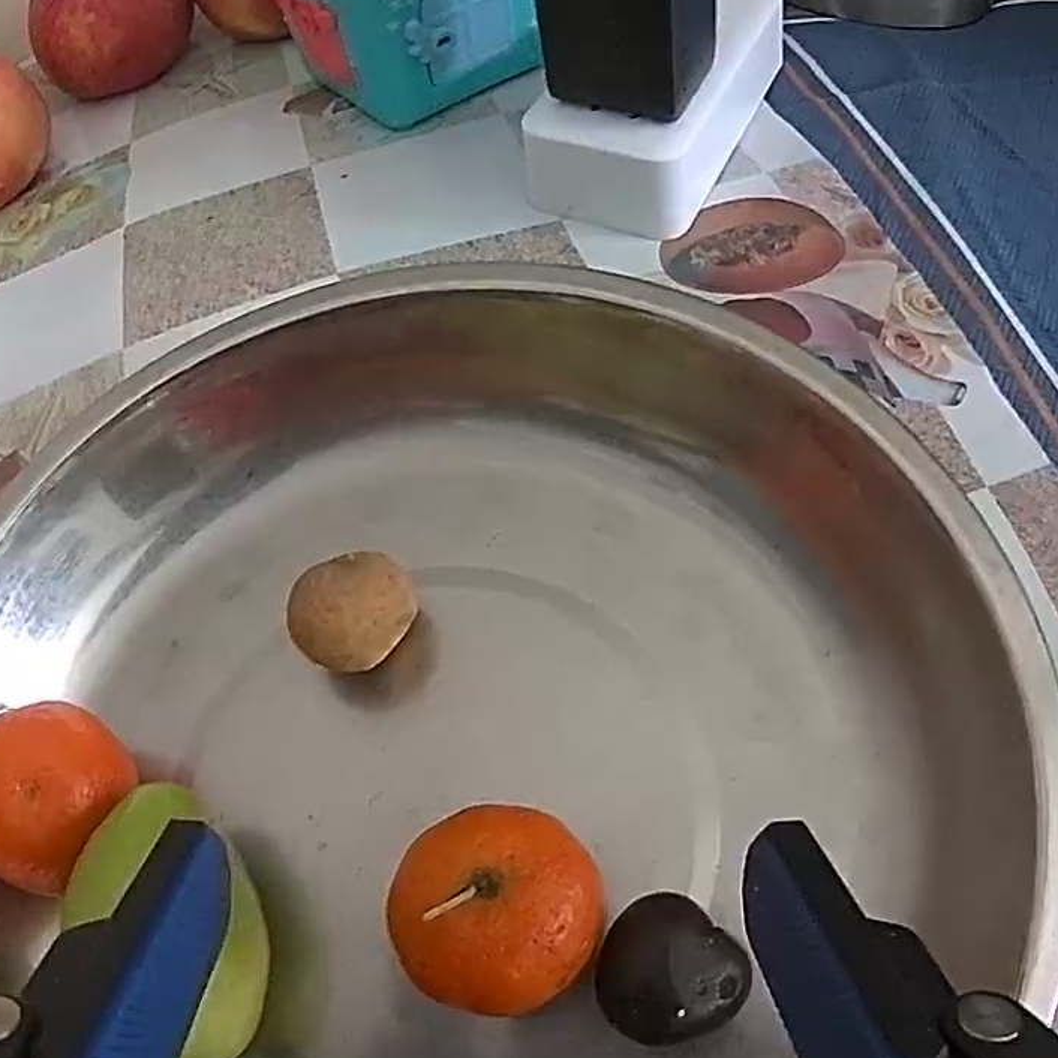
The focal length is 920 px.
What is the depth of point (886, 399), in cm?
20.5
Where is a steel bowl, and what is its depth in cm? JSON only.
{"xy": [860, 496], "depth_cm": 16.9}
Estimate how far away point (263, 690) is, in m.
0.20
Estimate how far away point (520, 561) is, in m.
0.20
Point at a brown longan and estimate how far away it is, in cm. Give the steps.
Location: (348, 609)
Opposite edges: (307, 658), (395, 559)
Span in pixels = sqrt((395 - 307)^2 + (658 - 559)^2) = 132 px
Real span ≈ 2.6 cm
Distance from the camera = focal length * real span / span in pixels = 920 * 2.6 / 132 = 18.1 cm
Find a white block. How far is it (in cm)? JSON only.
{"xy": [630, 164], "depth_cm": 22.1}
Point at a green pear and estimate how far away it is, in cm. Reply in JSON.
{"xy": [240, 995], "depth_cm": 14.8}
